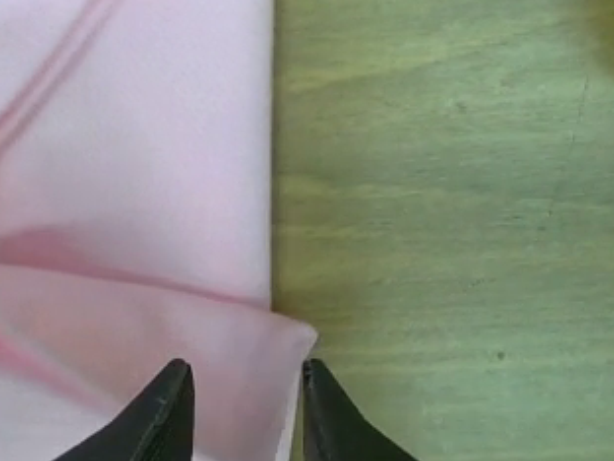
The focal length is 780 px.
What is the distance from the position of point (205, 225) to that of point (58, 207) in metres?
0.035

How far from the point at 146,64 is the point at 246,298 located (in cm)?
5.9

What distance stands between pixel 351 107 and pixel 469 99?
2.7 cm

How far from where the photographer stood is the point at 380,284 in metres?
0.191

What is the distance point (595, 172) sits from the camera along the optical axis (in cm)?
18.6

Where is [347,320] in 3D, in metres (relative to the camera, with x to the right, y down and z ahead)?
(0.010, 0.022, 0.193)

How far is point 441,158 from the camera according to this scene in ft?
0.609

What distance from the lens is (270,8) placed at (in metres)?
0.176

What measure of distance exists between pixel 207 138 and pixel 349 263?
0.149 feet

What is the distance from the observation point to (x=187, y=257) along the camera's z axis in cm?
18.4

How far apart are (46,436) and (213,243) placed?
2.53 inches

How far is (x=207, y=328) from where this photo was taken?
0.176 m

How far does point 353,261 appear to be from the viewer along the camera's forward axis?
7.48 inches

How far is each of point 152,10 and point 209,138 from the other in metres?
0.031

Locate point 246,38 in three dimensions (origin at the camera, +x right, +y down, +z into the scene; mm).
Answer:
(-14, -43, 176)

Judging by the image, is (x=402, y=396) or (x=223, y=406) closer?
(x=223, y=406)

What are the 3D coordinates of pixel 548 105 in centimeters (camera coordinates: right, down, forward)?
(5.6, -2.9, 18.4)

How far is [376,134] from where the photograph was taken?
0.606ft

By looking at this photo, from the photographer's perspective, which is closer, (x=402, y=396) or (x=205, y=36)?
(x=205, y=36)

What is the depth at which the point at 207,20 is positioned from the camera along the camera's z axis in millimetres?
175

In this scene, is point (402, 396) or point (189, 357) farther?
point (402, 396)
